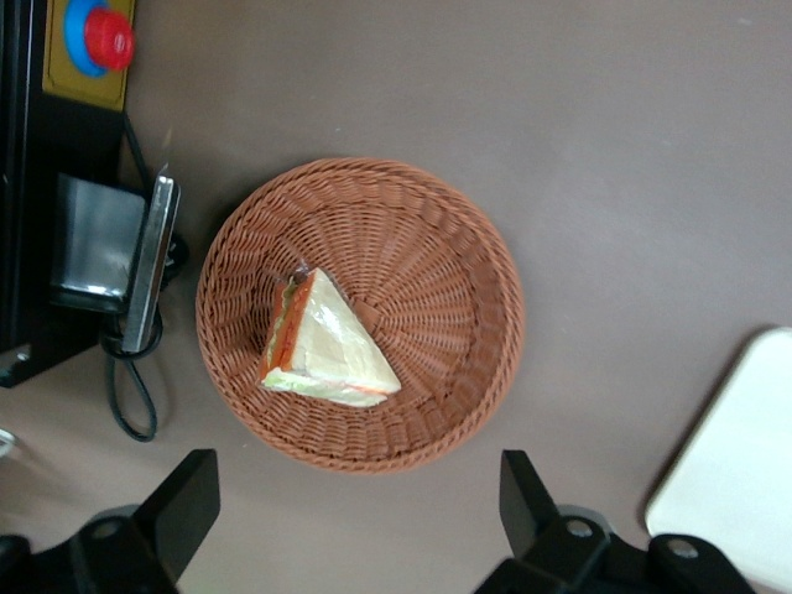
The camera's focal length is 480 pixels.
### Which sits nearest the claw tips: the basket at column 418, row 260 or the sandwich at column 319, row 355? Reply in plain English.
closer: the sandwich

